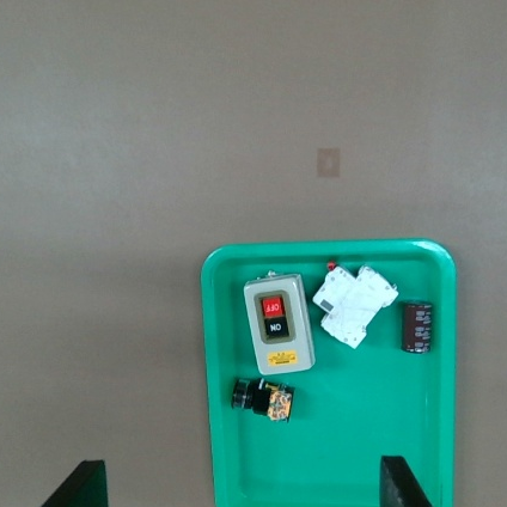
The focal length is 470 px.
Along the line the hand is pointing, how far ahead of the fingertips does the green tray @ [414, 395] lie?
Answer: 33.4 cm
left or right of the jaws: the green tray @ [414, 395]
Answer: Right
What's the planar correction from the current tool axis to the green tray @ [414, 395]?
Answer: Right: 16.1 cm and down: 7.9 cm
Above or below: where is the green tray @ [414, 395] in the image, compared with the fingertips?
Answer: Above
